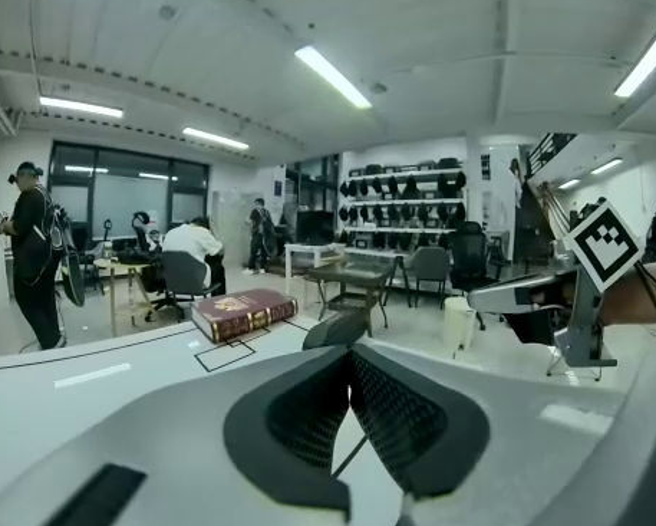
What's the camera depth reading for the book near x=244, y=312 (centimetres)?
Answer:
47 centimeters.
Which has the larger depth value, the case near x=339, y=329 or point x=402, y=184?
Answer:
Point x=402, y=184.
Please tell me the depth of point x=468, y=89 as seen from the camera. (Unit: centimetres)
Answer:
188 centimeters.
Is point x=310, y=71 in excess of 400 centimeters from the lens?
Answer:
No.
If I'm looking through this camera, how far away is point x=239, y=236 (centimetres)?
Answer:
501 centimeters.
Which is further into the scene, point x=302, y=303 or point x=228, y=266?
Answer:
Point x=228, y=266.
Depth reading at point x=203, y=321 (centimetres)?
Answer:
44 centimeters.
